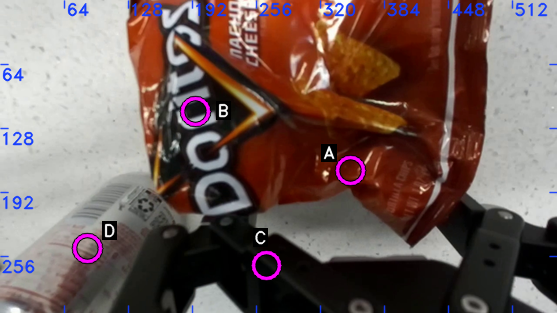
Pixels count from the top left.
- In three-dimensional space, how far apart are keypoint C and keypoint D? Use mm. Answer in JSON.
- {"answer_mm": 100}
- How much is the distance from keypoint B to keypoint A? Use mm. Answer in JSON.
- {"answer_mm": 58}
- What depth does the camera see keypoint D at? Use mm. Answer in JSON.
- {"answer_mm": 143}
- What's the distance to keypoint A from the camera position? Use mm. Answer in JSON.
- {"answer_mm": 116}
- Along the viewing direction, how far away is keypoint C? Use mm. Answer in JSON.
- {"answer_mm": 88}
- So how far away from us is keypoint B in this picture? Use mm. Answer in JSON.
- {"answer_mm": 108}
